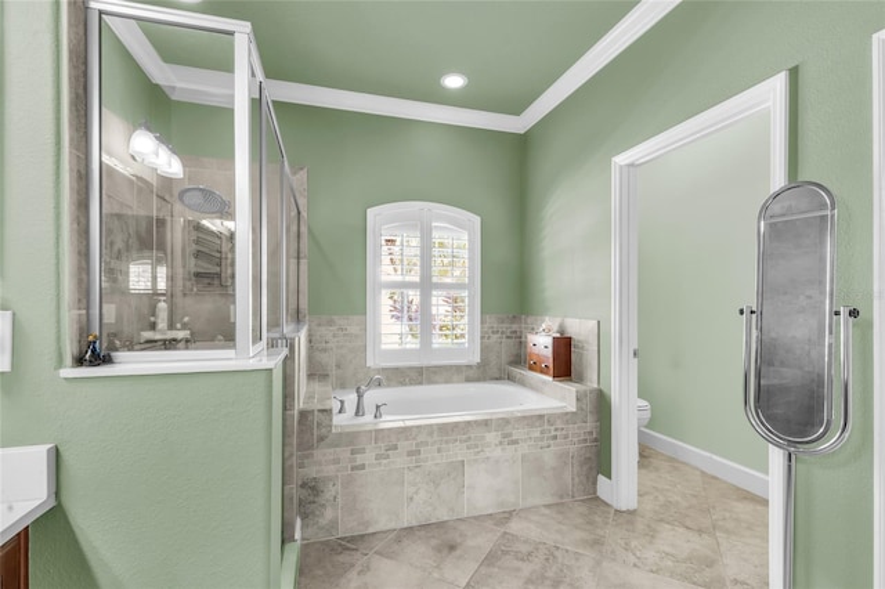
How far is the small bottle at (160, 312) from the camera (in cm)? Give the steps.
Edges: (161, 297), (161, 331)
True span ≈ 11.7 cm
Span in the image = 331 − 297 = 34 px
Focal length ≈ 430 px
Distance from the camera = focal length × true span / span in the image = 430 × 11.7 / 34 = 148.0 cm
